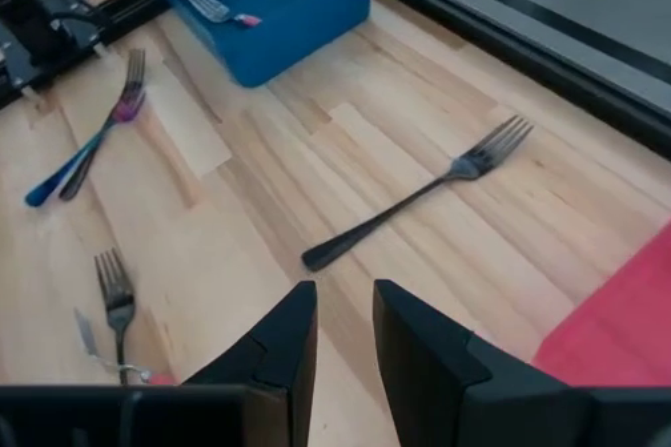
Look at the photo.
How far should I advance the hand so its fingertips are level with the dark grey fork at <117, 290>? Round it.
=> 22 centimetres along the approach axis.
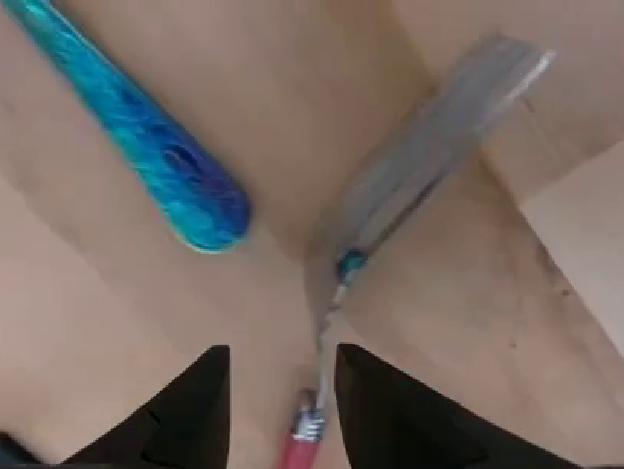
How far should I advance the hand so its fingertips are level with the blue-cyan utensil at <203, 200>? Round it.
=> 1 centimetre along the approach axis.
